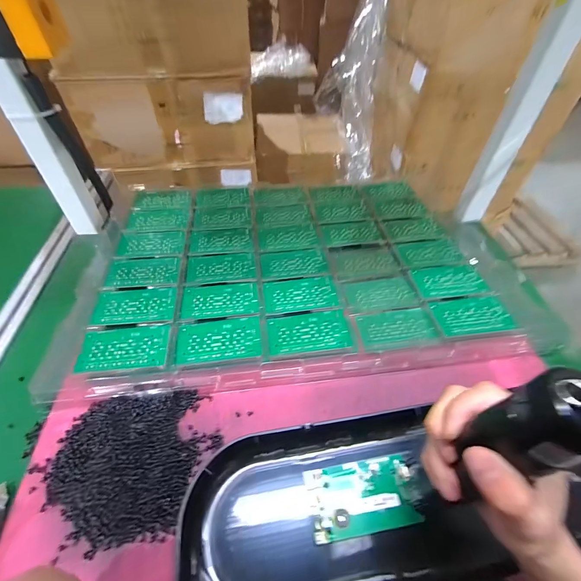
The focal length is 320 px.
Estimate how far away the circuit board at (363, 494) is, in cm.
31.4
